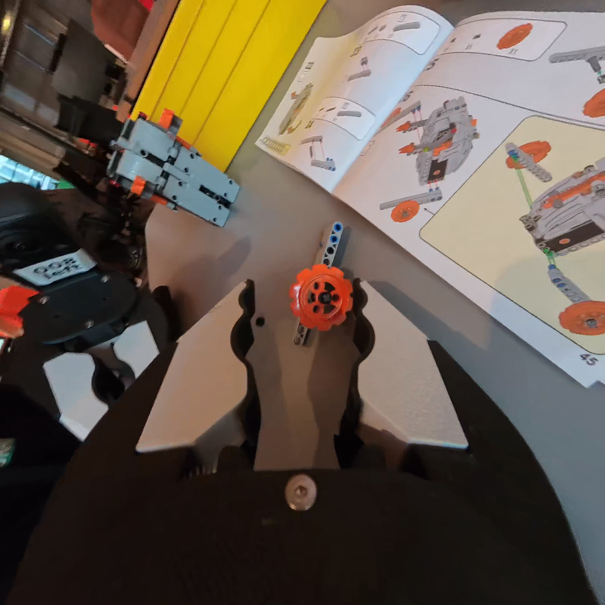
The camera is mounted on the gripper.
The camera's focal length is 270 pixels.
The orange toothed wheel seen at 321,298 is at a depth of 15.6 centimetres.
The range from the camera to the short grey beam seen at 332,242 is 18.3 centimetres.
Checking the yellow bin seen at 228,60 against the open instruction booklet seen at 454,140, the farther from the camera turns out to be the yellow bin.
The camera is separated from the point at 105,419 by 6.8 centimetres.
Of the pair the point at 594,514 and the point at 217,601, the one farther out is the point at 594,514.
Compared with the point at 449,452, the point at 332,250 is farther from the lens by 12.3 centimetres.
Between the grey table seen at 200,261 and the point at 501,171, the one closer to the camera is the point at 501,171.
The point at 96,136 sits 162.4 centimetres from the camera.
